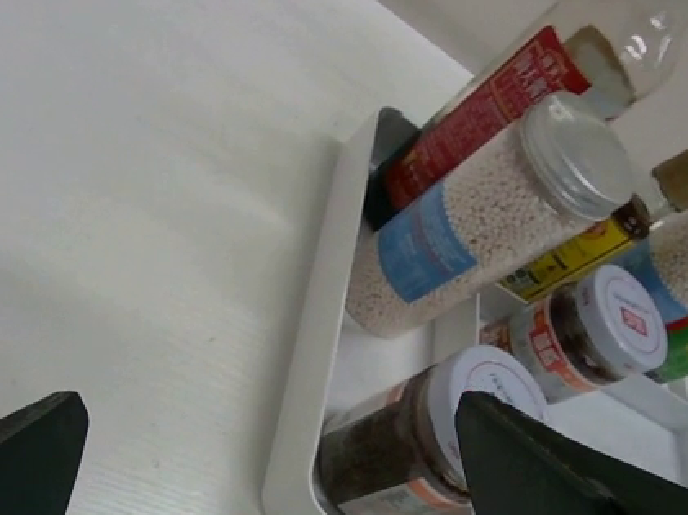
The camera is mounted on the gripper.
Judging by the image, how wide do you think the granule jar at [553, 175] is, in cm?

about 5.4 centimeters

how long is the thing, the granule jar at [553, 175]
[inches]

about 6.1 inches

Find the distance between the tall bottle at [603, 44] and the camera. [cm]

about 28.2 centimeters

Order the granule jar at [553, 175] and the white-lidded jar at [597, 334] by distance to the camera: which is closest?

the granule jar

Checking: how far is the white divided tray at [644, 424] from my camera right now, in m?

about 0.487 meters

